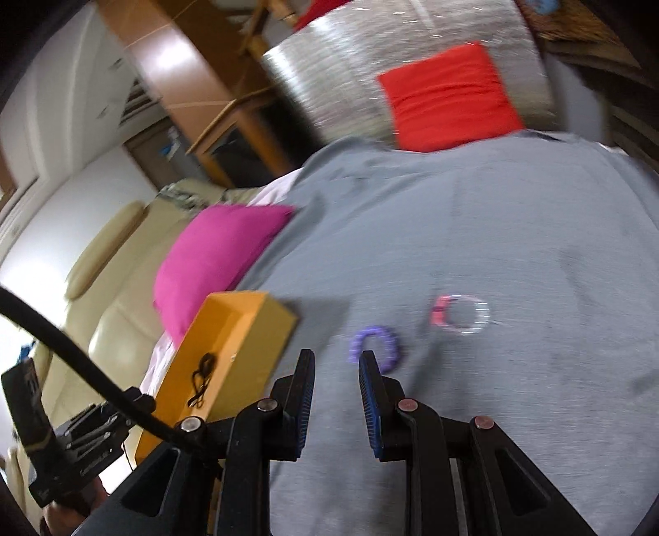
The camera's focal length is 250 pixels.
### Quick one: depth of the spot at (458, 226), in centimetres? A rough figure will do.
31 centimetres

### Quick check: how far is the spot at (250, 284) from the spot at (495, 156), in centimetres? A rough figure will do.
57 centimetres

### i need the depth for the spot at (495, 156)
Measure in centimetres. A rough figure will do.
38 centimetres

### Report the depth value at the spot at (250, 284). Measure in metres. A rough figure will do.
0.50 metres

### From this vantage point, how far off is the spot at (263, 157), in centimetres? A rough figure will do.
91 centimetres

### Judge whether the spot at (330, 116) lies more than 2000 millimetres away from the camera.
No

